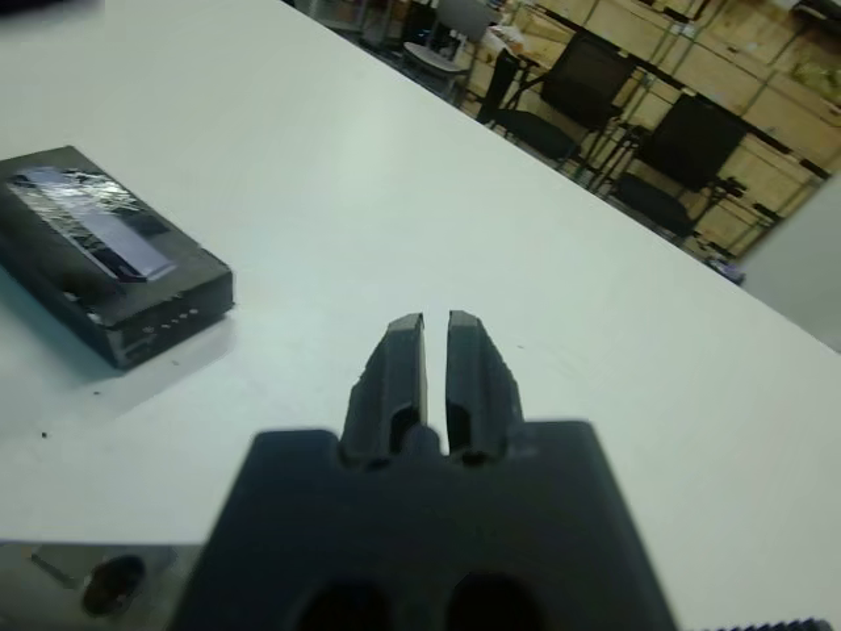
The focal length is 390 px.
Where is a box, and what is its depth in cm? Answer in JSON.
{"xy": [103, 262], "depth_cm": 15.7}
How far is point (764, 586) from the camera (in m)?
0.202
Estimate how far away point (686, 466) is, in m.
0.245
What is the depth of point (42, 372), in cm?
14.3
